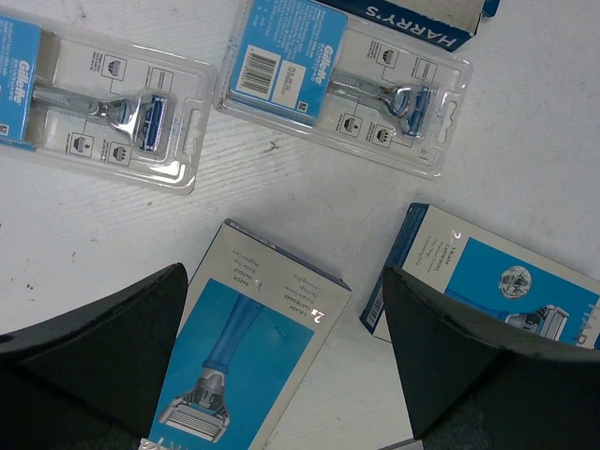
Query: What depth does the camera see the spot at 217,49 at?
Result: ~28.1 cm
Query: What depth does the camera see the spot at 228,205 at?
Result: ~29.6 cm
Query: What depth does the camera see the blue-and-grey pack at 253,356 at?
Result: ~27.7 cm
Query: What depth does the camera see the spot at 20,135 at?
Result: ~25.2 cm
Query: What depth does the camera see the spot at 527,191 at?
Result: ~32.7 cm
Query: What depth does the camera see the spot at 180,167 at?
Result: ~28.6 cm
